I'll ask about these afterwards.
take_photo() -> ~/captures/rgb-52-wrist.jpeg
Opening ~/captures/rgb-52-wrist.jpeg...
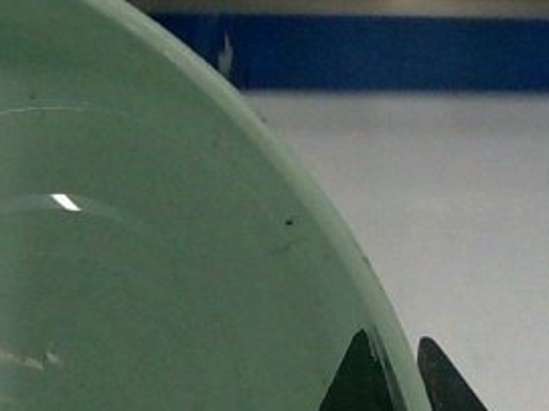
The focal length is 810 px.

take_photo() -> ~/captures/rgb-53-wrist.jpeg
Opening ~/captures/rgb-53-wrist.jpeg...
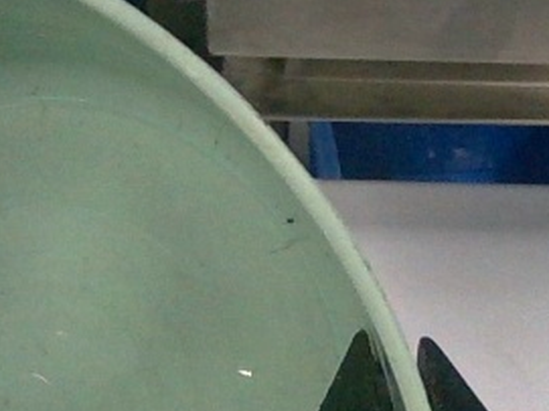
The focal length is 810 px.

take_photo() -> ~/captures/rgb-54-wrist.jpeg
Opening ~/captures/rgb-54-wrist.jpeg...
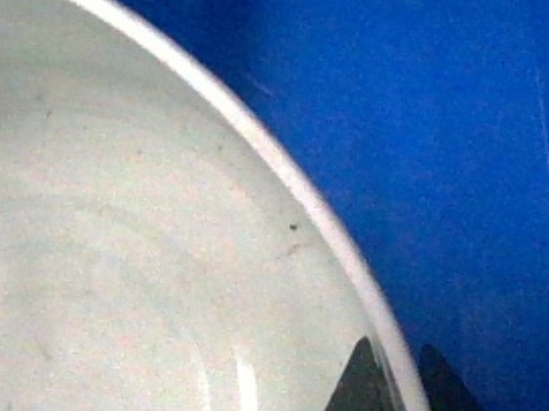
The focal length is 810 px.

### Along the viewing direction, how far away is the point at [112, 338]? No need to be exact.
0.12 m

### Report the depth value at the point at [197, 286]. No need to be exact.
0.11 m

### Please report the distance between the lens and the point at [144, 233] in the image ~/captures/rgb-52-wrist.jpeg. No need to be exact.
0.11 m

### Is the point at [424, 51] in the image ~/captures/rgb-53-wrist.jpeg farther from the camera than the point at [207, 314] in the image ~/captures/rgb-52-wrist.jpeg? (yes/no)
Yes

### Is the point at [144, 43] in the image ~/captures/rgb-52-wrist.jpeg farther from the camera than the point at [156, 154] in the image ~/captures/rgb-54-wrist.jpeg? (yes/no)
No

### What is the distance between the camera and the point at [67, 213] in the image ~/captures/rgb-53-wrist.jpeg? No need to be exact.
0.12 m

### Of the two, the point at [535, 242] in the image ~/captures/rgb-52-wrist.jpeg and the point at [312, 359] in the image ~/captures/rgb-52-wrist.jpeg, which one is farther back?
The point at [535, 242] in the image ~/captures/rgb-52-wrist.jpeg

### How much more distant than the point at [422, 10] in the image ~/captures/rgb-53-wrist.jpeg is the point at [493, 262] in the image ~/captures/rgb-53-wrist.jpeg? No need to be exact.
0.10 m

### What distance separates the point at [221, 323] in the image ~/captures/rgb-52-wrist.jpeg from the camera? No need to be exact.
0.11 m

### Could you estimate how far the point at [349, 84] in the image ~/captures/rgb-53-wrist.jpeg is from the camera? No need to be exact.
0.36 m

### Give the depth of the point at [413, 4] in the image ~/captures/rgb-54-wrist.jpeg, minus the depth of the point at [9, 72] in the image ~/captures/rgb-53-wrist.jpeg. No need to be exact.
0.10 m

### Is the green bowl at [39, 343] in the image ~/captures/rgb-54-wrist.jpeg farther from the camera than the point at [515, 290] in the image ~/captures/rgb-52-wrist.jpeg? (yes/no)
No

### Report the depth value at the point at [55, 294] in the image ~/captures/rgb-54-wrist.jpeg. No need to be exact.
0.12 m

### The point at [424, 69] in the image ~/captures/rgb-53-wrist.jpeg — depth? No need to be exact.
0.36 m

